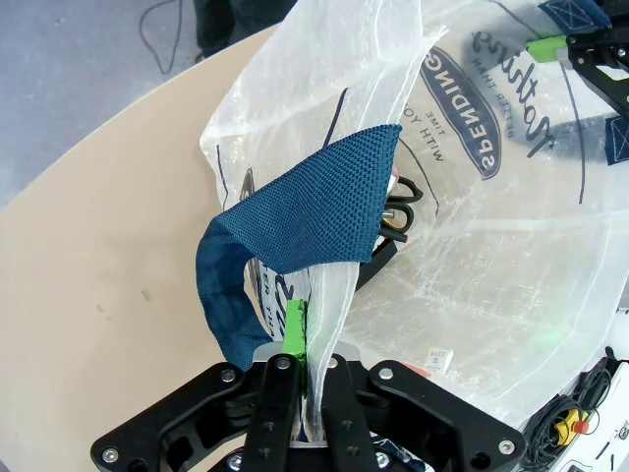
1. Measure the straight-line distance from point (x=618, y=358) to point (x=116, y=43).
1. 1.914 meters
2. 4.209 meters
1
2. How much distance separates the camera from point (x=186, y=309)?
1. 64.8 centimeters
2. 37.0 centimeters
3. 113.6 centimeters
2
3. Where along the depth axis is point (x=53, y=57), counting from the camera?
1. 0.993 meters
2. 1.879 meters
1
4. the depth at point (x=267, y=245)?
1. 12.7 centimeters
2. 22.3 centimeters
1
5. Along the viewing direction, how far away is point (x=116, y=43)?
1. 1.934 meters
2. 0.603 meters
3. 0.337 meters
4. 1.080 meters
4
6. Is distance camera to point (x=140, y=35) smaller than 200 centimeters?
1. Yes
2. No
1
